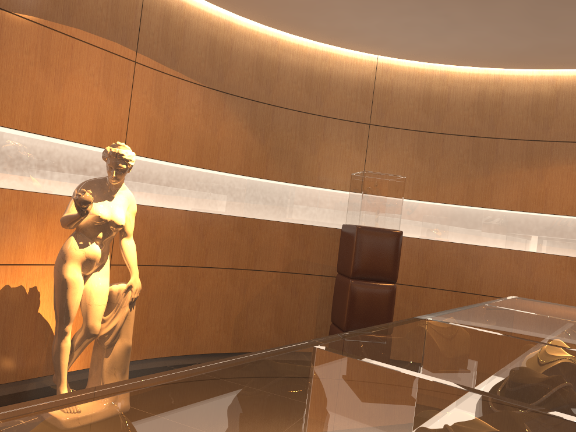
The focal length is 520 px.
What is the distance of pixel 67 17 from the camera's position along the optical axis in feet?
12.1

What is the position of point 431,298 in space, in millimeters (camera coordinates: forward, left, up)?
(5539, -1535, -890)

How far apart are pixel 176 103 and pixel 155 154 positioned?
1.66 feet

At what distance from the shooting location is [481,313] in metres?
1.75

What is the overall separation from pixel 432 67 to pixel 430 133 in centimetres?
71

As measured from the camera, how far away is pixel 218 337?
501cm

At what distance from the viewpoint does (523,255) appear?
5342 mm

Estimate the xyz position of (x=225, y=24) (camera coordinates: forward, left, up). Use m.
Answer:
(4.84, 0.59, 1.80)

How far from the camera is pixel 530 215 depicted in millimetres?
5343

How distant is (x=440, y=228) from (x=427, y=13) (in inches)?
89.1

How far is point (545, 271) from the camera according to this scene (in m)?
5.25

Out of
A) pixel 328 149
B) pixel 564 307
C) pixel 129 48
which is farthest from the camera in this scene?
pixel 328 149

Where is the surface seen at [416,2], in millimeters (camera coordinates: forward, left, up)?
(4122, -1020, 1700)

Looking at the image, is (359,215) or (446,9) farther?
(359,215)

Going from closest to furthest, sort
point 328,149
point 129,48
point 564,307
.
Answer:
point 564,307, point 129,48, point 328,149

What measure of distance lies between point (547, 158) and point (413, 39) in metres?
1.87

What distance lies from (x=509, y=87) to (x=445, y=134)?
2.67 feet

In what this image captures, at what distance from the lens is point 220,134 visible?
4891 millimetres

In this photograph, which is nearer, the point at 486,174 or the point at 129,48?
the point at 129,48

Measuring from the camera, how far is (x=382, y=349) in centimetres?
102

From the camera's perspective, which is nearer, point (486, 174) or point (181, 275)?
point (181, 275)

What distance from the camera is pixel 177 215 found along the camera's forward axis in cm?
465

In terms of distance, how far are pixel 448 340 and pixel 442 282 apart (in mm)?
4533
